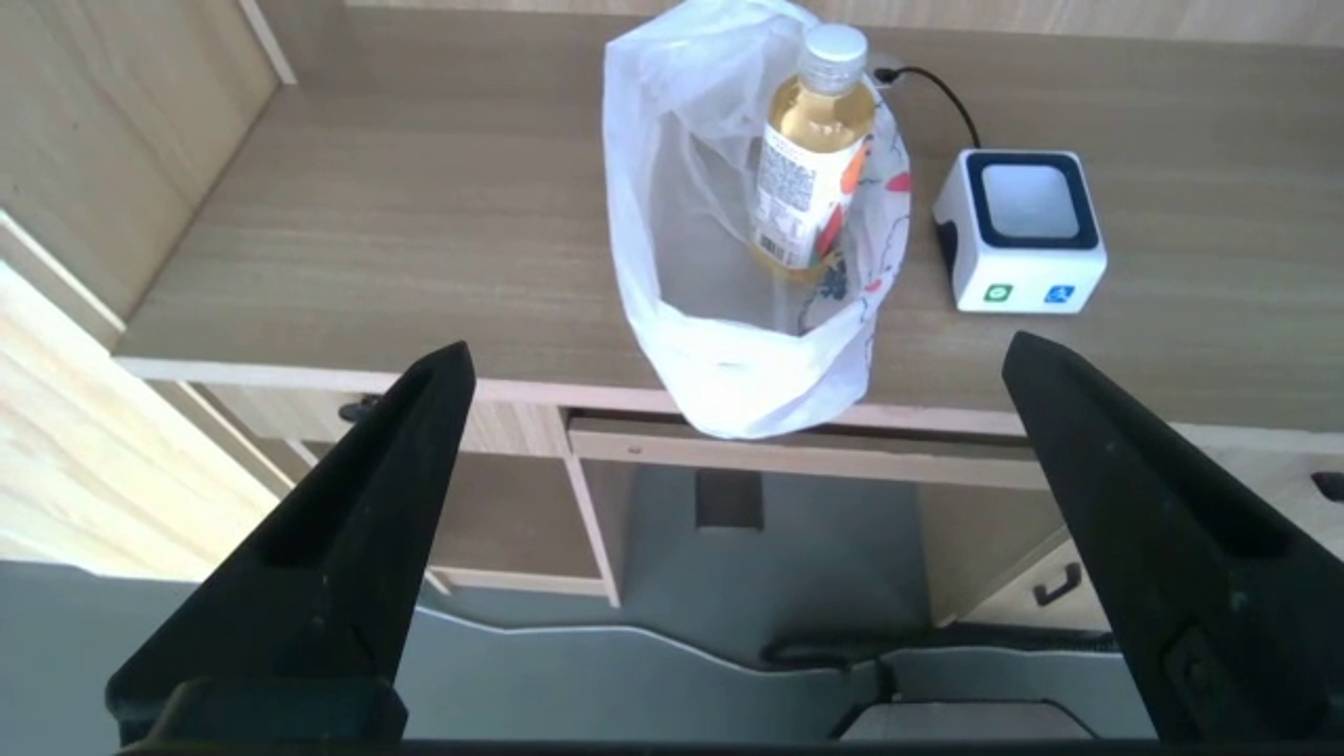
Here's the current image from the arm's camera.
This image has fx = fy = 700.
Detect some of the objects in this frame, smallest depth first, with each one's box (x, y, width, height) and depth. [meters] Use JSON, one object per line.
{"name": "white plastic bag", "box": [603, 0, 308, 439], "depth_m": 0.399}
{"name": "bottle with white cap", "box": [752, 23, 124, 258], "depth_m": 0.434}
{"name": "black cable", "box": [758, 624, 361, 48], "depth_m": 1.077}

